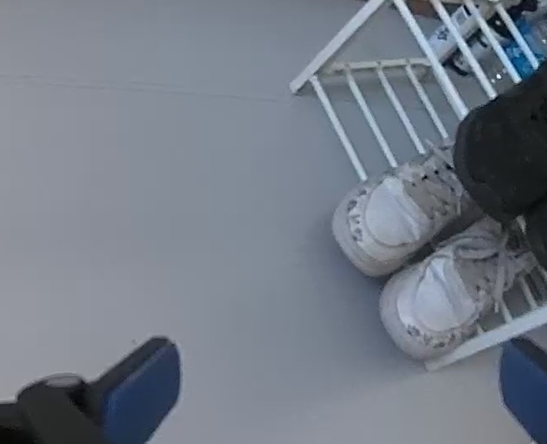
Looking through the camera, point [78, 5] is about 27.6 inches away.
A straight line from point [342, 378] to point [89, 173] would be 13.2 inches long.
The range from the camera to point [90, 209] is 23.2 inches.
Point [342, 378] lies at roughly 25.2 inches from the camera.
